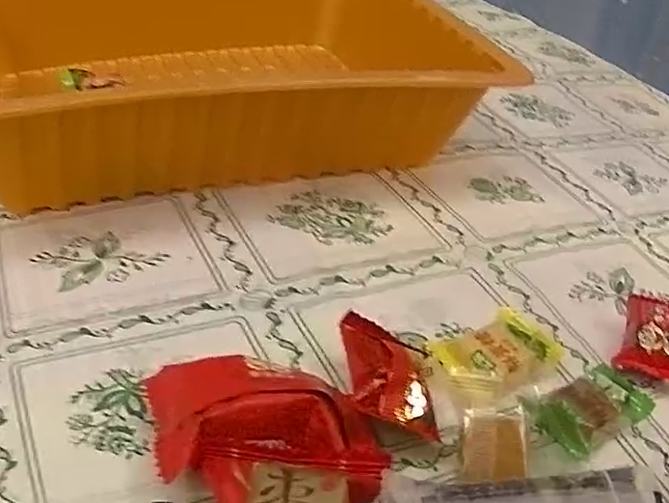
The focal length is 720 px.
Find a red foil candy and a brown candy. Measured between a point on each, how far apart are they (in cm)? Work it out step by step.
Red foil candy: pixel (385, 379), depth ≈ 21.7 cm
Brown candy: pixel (494, 447), depth ≈ 20.3 cm
Difference across the image ≈ 3.6 cm
Depth difference = 21.7 − 20.3 = 1.4 cm
Straight-line distance = √(difference across the image² + depth difference²) = √(3.6² + 1.4²) = 3.9 cm
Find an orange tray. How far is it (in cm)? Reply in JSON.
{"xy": [213, 140], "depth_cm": 29.9}
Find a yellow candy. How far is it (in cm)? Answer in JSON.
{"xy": [494, 352], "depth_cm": 23.9}
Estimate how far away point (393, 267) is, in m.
0.291
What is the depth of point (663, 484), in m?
0.213
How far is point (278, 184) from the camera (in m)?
0.333
